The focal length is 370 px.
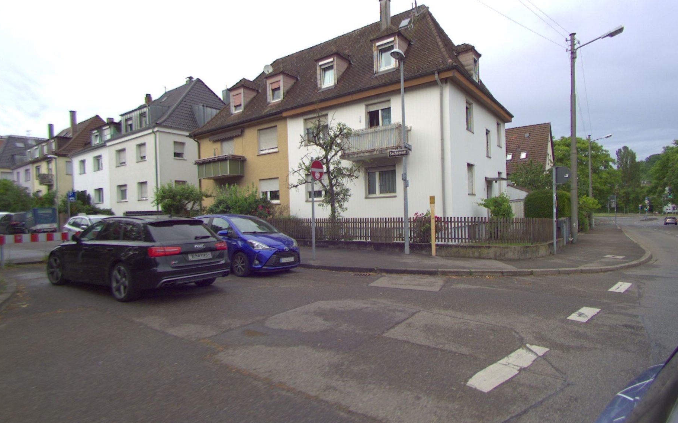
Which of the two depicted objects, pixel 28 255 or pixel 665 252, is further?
pixel 665 252

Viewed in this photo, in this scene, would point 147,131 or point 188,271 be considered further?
point 147,131

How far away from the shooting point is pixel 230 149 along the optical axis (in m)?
23.4

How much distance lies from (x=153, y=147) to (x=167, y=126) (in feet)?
6.32

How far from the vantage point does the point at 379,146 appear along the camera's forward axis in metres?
15.8

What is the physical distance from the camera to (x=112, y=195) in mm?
32839

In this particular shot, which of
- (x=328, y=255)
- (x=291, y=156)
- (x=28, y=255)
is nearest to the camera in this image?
(x=328, y=255)

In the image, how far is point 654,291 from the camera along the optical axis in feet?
23.9

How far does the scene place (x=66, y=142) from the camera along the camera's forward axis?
145 feet

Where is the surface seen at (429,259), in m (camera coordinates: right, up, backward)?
(2.54, -1.31, -10.45)

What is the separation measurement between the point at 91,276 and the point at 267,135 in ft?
50.3

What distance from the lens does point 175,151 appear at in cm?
2944

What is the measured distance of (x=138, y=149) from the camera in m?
30.3

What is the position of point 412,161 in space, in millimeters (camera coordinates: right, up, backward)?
(3166, 2087, -15962)

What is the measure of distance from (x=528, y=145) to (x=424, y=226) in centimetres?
3688

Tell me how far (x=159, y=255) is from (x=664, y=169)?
286 ft

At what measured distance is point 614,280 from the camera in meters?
8.49

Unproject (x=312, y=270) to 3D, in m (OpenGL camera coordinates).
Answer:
(-0.69, -1.52, -9.88)

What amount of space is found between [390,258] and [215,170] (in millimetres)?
15087

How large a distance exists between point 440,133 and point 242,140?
12.4m

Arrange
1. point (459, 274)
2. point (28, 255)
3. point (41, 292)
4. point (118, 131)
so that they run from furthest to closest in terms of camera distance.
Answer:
point (118, 131)
point (28, 255)
point (459, 274)
point (41, 292)

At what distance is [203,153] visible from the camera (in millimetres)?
24847

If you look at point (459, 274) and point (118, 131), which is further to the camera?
point (118, 131)
